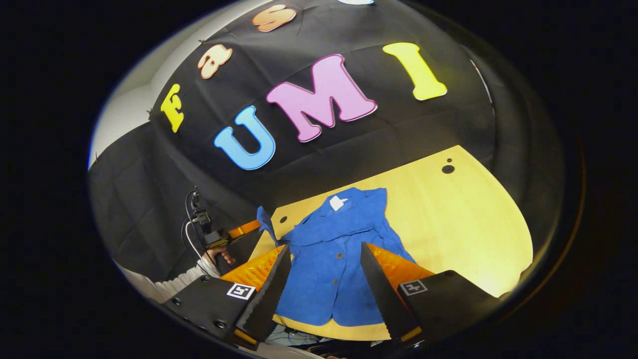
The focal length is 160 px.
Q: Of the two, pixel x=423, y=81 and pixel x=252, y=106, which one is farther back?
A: Pixel x=252, y=106.
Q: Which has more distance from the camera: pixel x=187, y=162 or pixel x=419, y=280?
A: Pixel x=187, y=162.
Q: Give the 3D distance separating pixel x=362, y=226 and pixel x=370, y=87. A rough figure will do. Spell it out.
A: Fifty-six centimetres.
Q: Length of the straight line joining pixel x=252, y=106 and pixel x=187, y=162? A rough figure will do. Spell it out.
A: Seventy centimetres.
